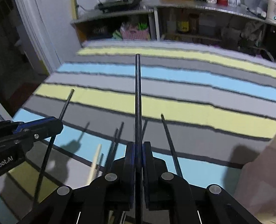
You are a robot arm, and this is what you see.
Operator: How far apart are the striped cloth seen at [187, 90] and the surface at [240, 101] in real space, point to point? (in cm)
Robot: roughly 10.8 cm
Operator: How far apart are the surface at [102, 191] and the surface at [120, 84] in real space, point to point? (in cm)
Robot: roughly 28.0 cm
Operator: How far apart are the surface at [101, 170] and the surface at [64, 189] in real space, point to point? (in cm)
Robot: roughly 14.7 cm
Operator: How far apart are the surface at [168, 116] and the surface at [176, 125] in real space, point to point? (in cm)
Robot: roughly 2.2 cm
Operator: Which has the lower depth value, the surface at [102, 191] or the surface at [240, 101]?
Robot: the surface at [102, 191]
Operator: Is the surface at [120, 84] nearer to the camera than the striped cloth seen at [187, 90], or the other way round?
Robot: the striped cloth seen at [187, 90]
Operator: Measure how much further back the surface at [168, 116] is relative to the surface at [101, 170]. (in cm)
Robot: roughly 4.6 cm
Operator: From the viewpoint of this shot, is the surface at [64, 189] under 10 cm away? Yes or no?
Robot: yes
